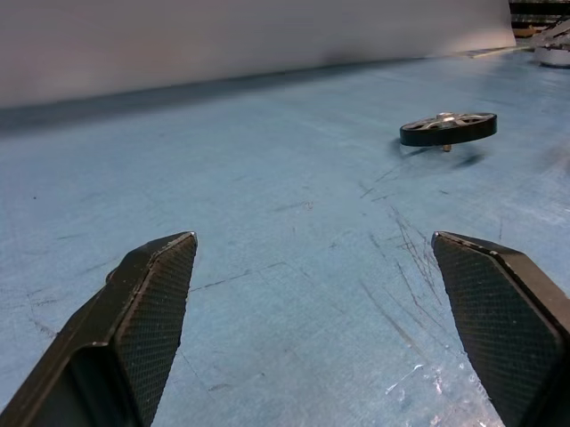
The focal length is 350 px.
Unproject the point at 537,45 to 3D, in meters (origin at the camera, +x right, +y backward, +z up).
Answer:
(0.451, -0.625, 0.310)

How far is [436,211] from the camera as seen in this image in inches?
8.89

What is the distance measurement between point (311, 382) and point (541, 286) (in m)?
0.088

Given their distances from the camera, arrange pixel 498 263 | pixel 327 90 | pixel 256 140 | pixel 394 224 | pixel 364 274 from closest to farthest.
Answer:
pixel 498 263, pixel 364 274, pixel 394 224, pixel 256 140, pixel 327 90

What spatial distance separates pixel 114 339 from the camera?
60 millimetres

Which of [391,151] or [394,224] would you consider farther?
[391,151]

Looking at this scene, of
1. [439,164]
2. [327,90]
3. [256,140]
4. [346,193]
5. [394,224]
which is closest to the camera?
[394,224]

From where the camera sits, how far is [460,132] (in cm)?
27.7

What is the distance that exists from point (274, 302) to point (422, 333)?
65 mm

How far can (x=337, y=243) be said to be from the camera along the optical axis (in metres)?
0.198

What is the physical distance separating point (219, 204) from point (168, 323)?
0.502ft

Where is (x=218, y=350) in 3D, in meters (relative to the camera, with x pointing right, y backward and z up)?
(-0.027, -0.140, -0.053)

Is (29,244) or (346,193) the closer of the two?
(29,244)

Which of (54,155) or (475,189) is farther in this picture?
(54,155)

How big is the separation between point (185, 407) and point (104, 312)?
0.074 metres

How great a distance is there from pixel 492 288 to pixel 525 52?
0.914 m

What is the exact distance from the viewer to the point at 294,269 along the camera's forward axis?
179 millimetres

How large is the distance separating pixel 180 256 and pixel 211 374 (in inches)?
2.43

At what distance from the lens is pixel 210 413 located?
11.9 centimetres

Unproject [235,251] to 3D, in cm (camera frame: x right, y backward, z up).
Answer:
(-2.8, -19.1, -1.9)

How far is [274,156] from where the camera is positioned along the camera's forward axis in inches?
11.62

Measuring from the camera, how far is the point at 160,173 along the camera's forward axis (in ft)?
0.879

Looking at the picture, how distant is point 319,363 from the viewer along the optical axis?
0.445 feet
